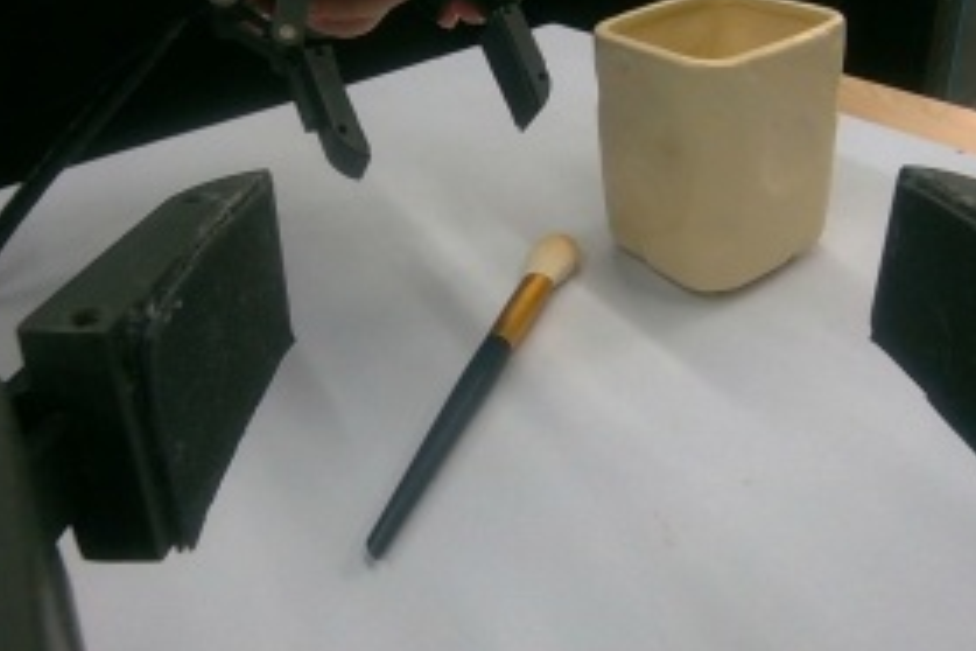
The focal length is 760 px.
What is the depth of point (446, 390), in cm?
30.6
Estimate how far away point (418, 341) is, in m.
0.34
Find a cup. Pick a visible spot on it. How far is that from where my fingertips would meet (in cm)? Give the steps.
Where the fingertips would meet: pixel (587, 278), depth ≈ 11.2 cm
Cup: pixel (732, 204), depth ≈ 30.6 cm
Forward = object depth - fingertip depth = 30.6 - 11.2 = 19.4 cm
Right of the fingertips ≈ 7.4 cm
Down from the fingertips ≈ -1.8 cm
Distance = √(forward² + right² + down²) = √(19.4² + 7.4² + (-1.8)²) = 20.8 cm
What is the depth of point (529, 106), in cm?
27.2
